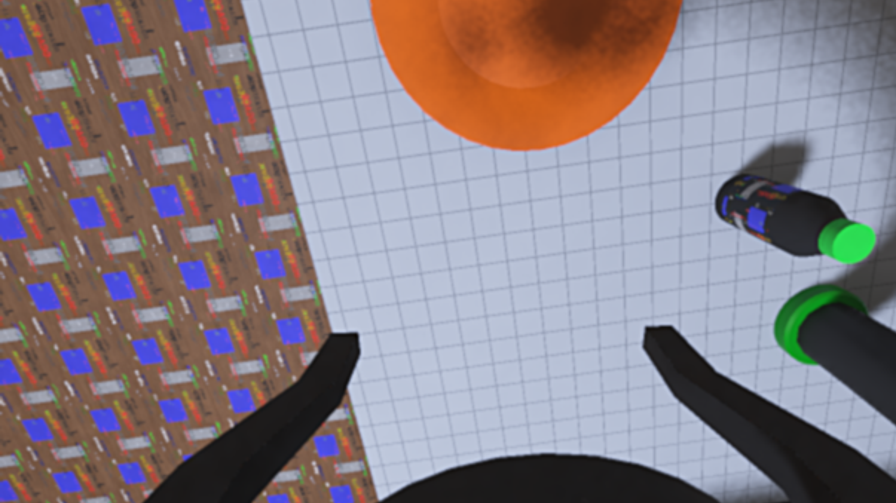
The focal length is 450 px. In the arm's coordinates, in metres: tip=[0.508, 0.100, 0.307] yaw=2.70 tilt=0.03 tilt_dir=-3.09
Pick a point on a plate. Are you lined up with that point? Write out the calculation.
Plate: at (535, 27)
Going straight down, the gripper lands at: (473, 181)
Gap right in the image ~ 0.056 m
Gap up in the image ~ 0.133 m
Image right, in the arm's axes = (cos(yaw), sin(yaw)) = (cos(2.70), sin(2.70)) = (-0.904, 0.427)
Image up, in the arm's axes = (-sin(yaw), cos(yaw)) = (-0.427, -0.904)
Move = gap right * image right + gap up * image up = 0.056 * (-0.904, 0.427) + 0.133 * (-0.427, -0.904) = (-0.107, -0.096) m
Goal = tip + move = (0.508, 0.100) + (-0.107, -0.096) = (0.401, 0.004) m
Length of the move = sqrt((-0.107)**2 + (-0.096)**2) = 0.144 m
Lined up (within 0.02 m)? 0.144 >= 0.02, so no
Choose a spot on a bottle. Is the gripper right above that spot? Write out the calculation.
Bottle: at (792, 218)
Going straight down, the gripper lands at: (473, 181)
Gap right in the image ~ 0.242 m
Gap up in the image ~ -0.016 m
Image right, in the arm's axes = (cos(yaw), sin(yaw)) = (cos(2.70), sin(2.70)) = (-0.904, 0.427)
Image up, in the arm's axes = (-sin(yaw), cos(yaw)) = (-0.427, -0.904)
Move = gap right * image right + gap up * image up = 0.242 * (-0.904, 0.427) + (-0.016) * (-0.427, -0.904) = (-0.212, 0.118) m
Goal = tip + move = (0.508, 0.100) + (-0.212, 0.118) = (0.296, 0.218) m
Length of the move = sqrt((-0.212)**2 + 0.118**2) = 0.243 m
Lined up (within 0.02 m)? 0.243 >= 0.02, so no
